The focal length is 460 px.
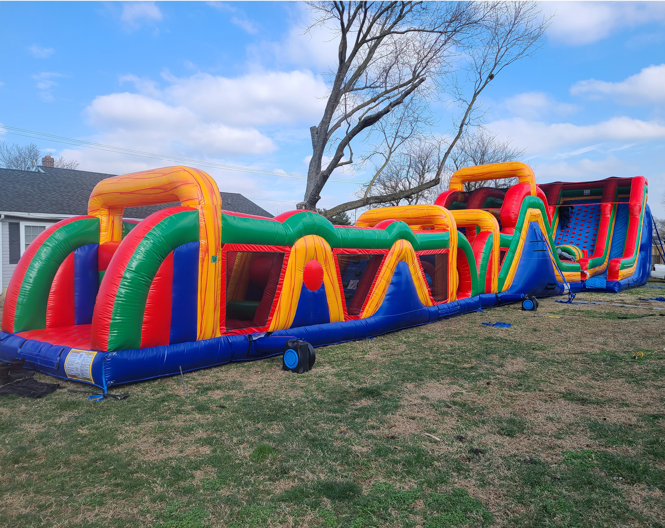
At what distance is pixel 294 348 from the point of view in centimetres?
487

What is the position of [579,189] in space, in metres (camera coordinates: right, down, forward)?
(7.79, -2.35, 14.54)

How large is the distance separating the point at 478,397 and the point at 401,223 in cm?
366

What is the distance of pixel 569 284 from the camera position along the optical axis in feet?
40.3

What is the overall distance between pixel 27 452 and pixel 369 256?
5.01m

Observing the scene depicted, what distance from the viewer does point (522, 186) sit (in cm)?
1059

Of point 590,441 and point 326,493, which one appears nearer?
point 326,493

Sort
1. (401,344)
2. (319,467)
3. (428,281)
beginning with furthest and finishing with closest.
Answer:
(428,281), (401,344), (319,467)

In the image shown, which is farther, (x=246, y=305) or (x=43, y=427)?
(x=246, y=305)

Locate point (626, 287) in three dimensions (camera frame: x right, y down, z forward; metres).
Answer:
(8.22, 0.66, 12.91)

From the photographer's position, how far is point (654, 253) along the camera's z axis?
69.8 feet

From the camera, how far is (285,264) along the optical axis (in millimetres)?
5590

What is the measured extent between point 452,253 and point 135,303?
5750 mm

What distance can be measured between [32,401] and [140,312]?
1.10 metres

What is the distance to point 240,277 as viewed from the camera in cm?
720

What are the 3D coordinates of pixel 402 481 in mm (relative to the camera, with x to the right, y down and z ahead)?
(398, 1230, 2609)

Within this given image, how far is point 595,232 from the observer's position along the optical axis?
14281mm

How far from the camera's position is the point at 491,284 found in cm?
962

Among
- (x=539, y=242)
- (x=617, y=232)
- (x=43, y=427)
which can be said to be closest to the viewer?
(x=43, y=427)

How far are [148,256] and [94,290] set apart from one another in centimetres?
193

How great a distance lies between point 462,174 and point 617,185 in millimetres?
5526

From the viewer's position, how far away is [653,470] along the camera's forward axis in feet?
8.86

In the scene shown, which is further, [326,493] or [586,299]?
[586,299]
